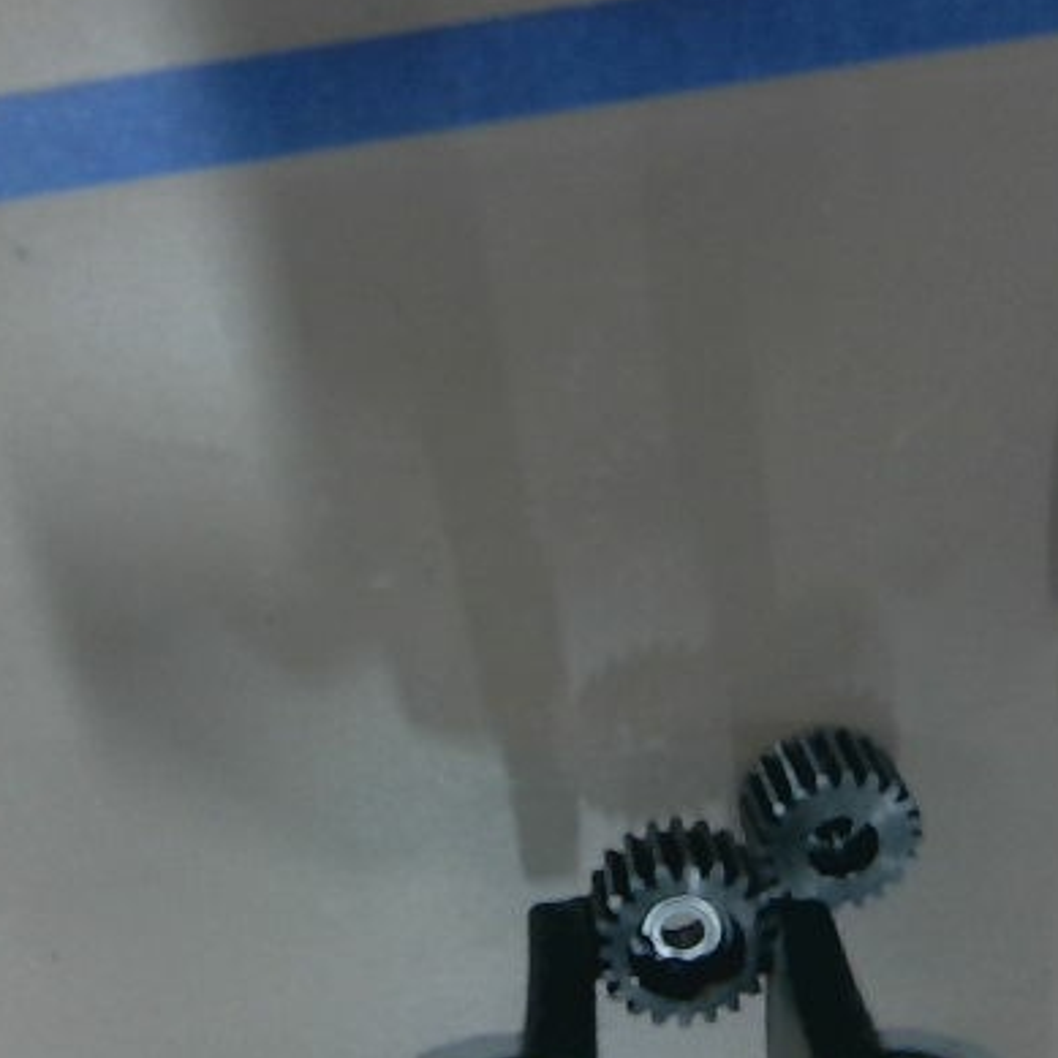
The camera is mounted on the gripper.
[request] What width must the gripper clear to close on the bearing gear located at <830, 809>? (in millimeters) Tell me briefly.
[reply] Probably around 19 millimetres.
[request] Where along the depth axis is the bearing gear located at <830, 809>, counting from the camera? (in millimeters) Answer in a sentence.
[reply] It's 156 millimetres away.
